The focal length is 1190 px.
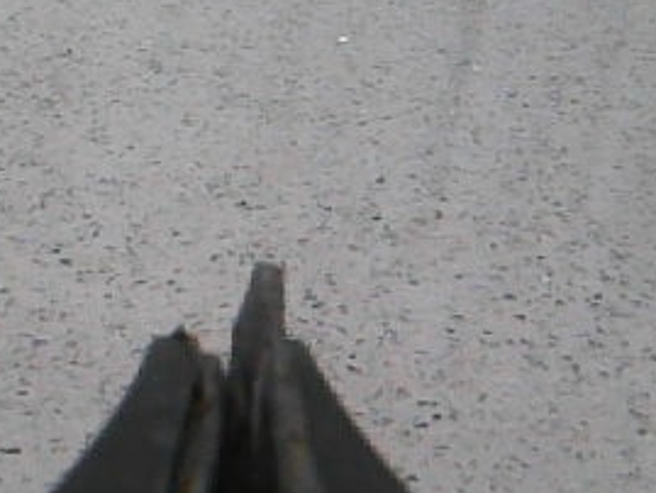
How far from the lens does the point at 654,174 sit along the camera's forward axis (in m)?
0.339

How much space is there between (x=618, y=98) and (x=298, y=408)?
0.987ft

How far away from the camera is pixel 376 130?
340 mm

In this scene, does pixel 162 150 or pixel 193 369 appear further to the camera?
pixel 162 150

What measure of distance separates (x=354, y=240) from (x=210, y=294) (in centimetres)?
4.3

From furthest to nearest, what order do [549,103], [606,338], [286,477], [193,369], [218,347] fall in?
[549,103]
[606,338]
[218,347]
[193,369]
[286,477]

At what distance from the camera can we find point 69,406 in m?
0.223

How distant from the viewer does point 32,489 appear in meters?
0.204

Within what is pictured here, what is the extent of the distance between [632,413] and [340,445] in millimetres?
161

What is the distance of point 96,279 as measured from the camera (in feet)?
0.847

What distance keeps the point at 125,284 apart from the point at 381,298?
57 mm

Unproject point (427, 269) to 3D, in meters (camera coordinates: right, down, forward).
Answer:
(0.023, 0.005, 0.281)

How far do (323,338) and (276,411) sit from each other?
0.496ft

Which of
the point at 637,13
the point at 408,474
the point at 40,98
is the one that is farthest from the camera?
the point at 637,13

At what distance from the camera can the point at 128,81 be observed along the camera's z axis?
346 millimetres

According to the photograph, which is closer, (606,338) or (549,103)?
(606,338)

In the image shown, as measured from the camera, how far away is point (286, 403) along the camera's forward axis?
102 millimetres

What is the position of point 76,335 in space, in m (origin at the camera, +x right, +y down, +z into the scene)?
(-0.051, 0.018, 0.241)

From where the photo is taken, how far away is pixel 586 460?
0.761ft

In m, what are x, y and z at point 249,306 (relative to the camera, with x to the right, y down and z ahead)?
(-0.008, 0.006, 0.127)

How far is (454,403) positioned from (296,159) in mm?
100

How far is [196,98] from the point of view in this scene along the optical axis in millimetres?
341

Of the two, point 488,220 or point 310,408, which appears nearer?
point 310,408
